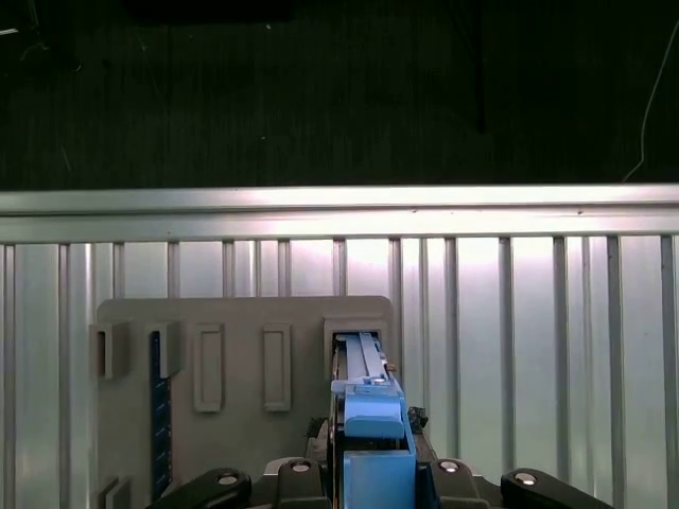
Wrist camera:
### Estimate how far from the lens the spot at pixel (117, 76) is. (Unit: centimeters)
~111.8 cm

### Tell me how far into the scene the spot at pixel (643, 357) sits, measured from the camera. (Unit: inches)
~11.9 in

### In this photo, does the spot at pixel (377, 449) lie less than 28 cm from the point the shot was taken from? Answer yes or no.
yes

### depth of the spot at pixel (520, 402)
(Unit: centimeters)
~30.0 cm

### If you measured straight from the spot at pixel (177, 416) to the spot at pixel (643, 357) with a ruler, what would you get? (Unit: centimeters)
~33.5 cm

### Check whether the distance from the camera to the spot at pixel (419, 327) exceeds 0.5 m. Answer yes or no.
no

